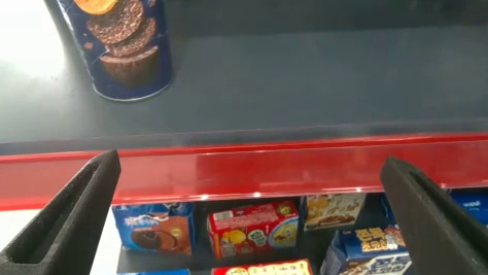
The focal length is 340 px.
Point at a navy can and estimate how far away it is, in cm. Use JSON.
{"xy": [116, 22], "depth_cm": 21.1}
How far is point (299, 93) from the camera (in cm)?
25.4
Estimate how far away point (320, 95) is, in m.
0.25
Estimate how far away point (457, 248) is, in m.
0.09
